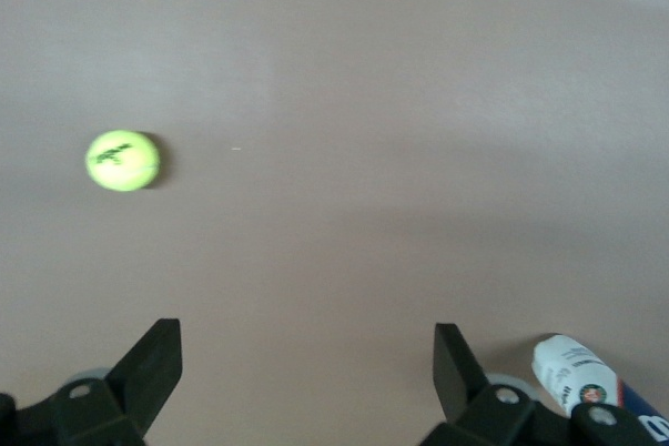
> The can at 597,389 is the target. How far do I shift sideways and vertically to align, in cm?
right 29.4 centimetres and down 18.6 centimetres
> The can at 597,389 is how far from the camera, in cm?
46.1 centimetres
